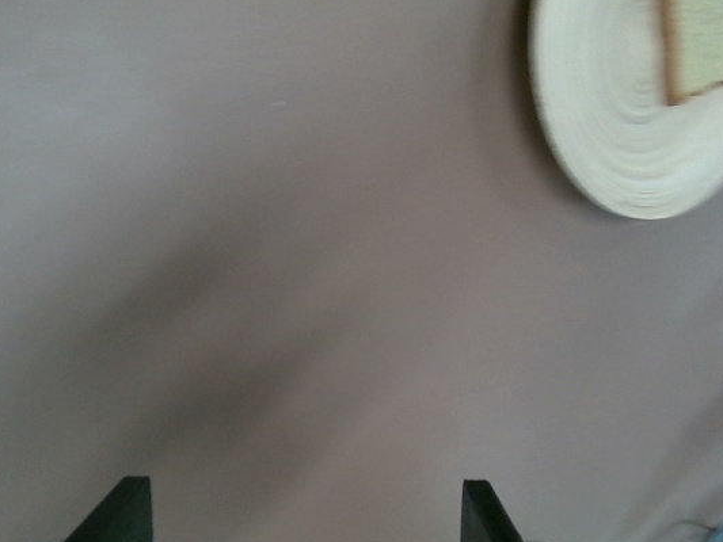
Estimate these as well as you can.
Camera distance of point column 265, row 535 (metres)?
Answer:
Depth: 0.413 metres.
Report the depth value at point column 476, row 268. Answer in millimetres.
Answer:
Maybe 453 millimetres.
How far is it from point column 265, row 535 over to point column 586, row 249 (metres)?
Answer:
About 0.384 metres, straight-line.
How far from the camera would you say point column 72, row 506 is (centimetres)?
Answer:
I'd say 34.5 centimetres.
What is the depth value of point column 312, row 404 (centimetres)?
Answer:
I'd say 41.0 centimetres.
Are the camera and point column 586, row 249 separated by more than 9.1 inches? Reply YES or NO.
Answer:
YES
